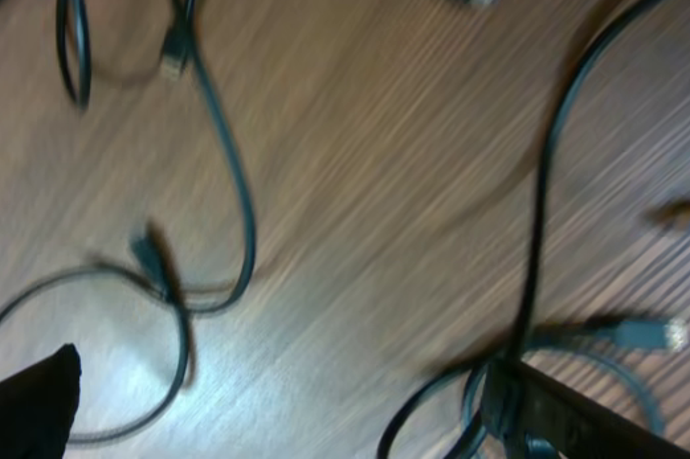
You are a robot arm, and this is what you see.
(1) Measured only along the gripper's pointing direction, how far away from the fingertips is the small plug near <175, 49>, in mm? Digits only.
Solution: 200
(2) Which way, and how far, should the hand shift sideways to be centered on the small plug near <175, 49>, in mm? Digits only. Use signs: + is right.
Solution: -67
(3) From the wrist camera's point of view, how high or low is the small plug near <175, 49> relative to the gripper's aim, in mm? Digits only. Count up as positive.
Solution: 58
